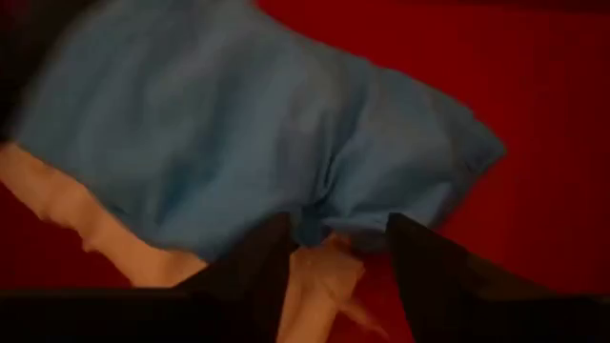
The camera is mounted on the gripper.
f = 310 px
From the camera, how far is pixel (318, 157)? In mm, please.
approx. 142 millimeters

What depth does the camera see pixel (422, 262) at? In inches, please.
approx. 3.1 inches

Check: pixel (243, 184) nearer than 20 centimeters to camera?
yes

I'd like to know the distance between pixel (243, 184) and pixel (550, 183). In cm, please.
approx. 25.8 centimeters

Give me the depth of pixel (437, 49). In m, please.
approx. 0.321 meters

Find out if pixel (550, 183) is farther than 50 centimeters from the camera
no

